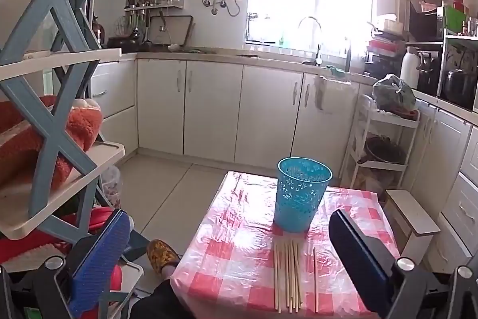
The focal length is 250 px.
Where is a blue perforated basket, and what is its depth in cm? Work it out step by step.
Location: (300, 207)
Edges: (276, 193), (322, 197)
Size in the image = √((322 - 276)² + (197 - 193)²) = 46 px
Real size ≈ 11.0 cm
Distance from the camera = focal length × real size / size in the image = 250 × 11.0 / 46 = 59.8 cm
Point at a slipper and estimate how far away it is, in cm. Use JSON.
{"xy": [161, 254], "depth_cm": 88.4}
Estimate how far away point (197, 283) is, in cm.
41.4
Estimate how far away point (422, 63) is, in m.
1.193
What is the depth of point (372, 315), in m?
0.327
